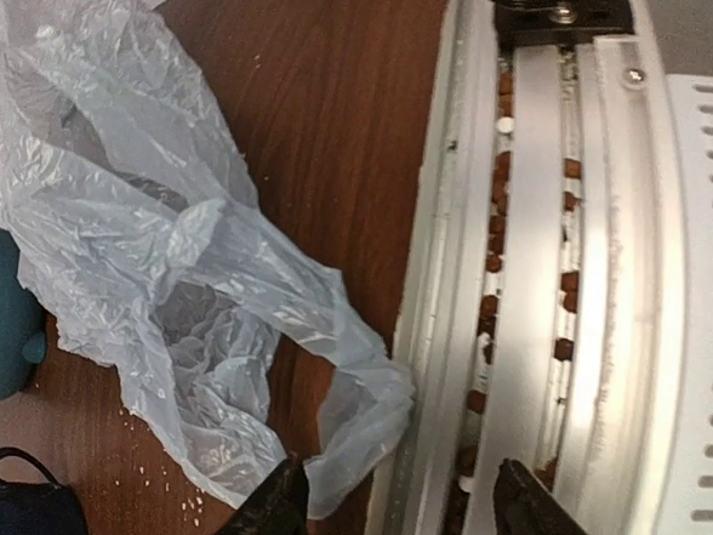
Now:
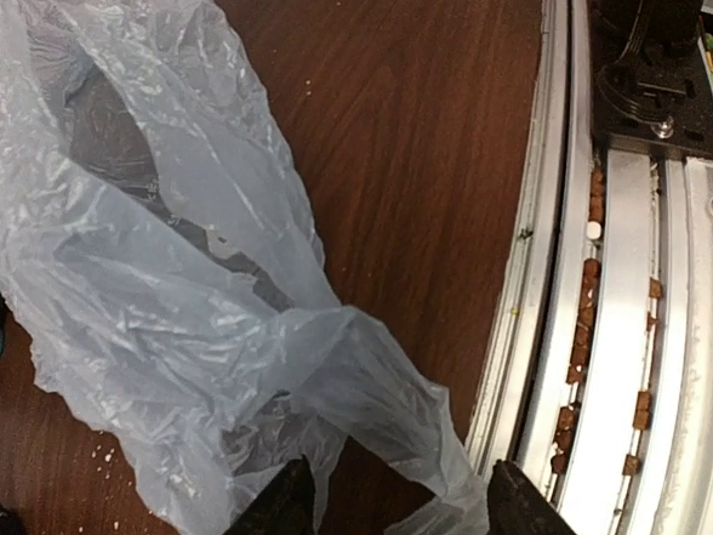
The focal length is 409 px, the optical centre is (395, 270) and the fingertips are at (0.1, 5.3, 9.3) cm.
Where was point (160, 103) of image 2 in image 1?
[96, 96]
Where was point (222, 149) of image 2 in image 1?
[140, 115]
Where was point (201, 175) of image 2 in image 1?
[129, 137]
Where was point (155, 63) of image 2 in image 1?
[91, 69]
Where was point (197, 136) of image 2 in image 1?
[121, 111]
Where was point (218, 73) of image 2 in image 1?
[152, 65]
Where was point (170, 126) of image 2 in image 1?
[103, 110]
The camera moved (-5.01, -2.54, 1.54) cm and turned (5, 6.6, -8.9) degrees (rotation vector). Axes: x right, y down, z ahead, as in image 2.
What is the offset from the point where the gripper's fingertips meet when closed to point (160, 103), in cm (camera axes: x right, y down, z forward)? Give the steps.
Match in image 1: (96, 96)
Lens distortion: too large to triangulate
Depth by eye ≈ 10.0 cm
Right of the camera ≈ -6.9 cm
Down from the camera ≈ -4.9 cm
From the fingertips = (right, down, depth) − fingertips = (-6.9, -4.9, 10.0) − (0.1, 5.3, 9.3) = (-7.0, -10.2, 0.7) cm
Between the fingers? no
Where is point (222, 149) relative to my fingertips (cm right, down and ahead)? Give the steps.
Match in image 1: (140, 115)
Lens distortion: too large to triangulate
Depth by eye ≈ 11.0 cm
Right of the camera ≈ -5.1 cm
Down from the camera ≈ -3.6 cm
From the fingertips = (right, down, depth) − fingertips = (-5.1, -3.6, 11.0) − (0.1, 5.3, 9.3) = (-5.2, -8.9, 1.7) cm
Between the fingers? no
